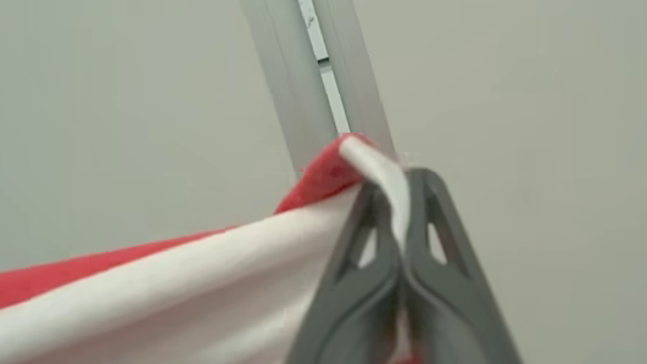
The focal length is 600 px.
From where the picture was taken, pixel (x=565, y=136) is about 15 inches away.
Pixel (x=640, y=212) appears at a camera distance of 15 inches.
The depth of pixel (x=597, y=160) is 15 inches.
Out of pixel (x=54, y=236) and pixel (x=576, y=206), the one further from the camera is pixel (x=54, y=236).
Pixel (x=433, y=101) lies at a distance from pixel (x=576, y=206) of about 5 inches.
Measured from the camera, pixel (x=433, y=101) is 16 inches away.
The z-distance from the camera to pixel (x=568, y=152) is 15 inches.
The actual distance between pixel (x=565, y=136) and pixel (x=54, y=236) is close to 15 inches.
